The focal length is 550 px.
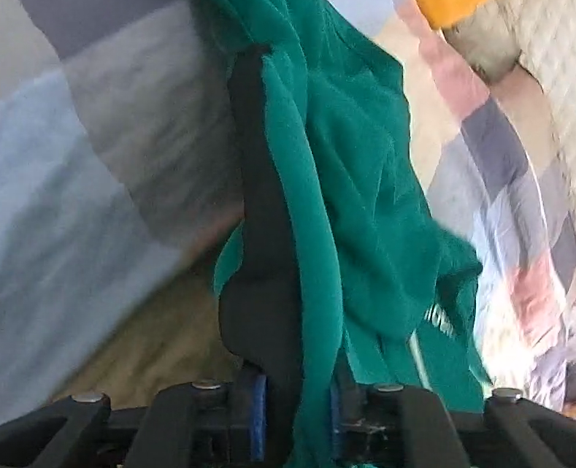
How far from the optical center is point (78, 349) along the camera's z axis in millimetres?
304

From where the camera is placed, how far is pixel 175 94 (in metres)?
0.416

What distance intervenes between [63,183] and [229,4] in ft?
0.724

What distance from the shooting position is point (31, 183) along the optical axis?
298 millimetres

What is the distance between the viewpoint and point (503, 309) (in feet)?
3.420

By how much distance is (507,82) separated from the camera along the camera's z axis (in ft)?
3.744

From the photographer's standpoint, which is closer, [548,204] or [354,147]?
[354,147]

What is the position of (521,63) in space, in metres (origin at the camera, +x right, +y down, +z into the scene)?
(0.548, -0.403, 1.167)

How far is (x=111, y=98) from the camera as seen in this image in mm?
361

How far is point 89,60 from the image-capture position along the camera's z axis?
349 millimetres

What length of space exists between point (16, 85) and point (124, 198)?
0.346ft

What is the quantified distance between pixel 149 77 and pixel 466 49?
1002 millimetres

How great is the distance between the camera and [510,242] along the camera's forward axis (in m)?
1.036

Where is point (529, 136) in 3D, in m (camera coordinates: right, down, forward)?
(0.526, -0.213, 1.106)

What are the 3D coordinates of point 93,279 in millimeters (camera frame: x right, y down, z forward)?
(-120, 28, 324)

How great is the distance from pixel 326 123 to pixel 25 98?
0.262 m

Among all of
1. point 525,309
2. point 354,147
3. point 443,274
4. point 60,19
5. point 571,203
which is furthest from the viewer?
point 571,203

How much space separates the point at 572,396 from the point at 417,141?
1.337 metres

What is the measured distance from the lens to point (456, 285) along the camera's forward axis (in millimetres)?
680

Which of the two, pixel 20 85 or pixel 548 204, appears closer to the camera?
pixel 20 85

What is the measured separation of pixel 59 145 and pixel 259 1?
8.68 inches

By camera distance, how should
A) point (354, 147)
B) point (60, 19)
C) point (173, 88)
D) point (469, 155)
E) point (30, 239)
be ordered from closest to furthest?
point (30, 239) → point (60, 19) → point (173, 88) → point (354, 147) → point (469, 155)

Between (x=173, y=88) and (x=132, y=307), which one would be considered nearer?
(x=132, y=307)
